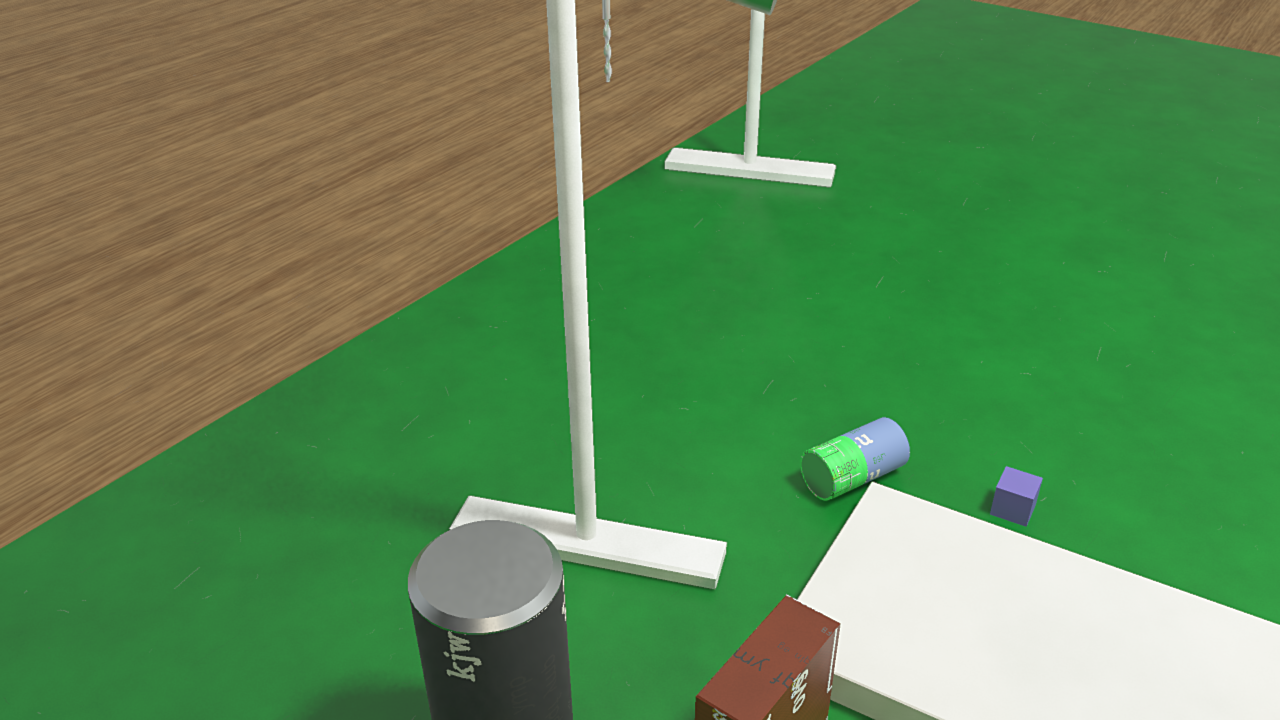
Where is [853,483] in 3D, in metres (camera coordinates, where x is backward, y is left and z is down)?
(-0.674, -0.130, 0.075)

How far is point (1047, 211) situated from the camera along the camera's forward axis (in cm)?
99.6

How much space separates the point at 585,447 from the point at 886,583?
0.586 feet

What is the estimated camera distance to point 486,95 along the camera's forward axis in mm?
2871

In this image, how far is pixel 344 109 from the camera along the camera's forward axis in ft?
9.19

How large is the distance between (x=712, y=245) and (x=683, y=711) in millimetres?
482

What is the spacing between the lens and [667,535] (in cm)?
64.3

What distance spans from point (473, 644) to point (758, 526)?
10.10 inches

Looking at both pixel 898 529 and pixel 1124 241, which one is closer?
pixel 898 529

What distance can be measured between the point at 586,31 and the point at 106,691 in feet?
9.66

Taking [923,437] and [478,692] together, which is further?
[923,437]

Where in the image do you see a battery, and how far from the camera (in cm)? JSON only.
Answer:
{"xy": [854, 458], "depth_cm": 67.1}

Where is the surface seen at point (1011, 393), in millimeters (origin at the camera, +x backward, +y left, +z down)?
(-773, -259, 23)

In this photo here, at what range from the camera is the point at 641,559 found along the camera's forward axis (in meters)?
0.63

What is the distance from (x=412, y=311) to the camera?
34.13 inches

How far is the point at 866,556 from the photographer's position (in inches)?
24.18

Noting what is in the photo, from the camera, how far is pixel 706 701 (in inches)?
18.06

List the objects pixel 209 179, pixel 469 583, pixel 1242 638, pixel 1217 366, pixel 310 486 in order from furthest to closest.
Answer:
1. pixel 209 179
2. pixel 1217 366
3. pixel 310 486
4. pixel 1242 638
5. pixel 469 583
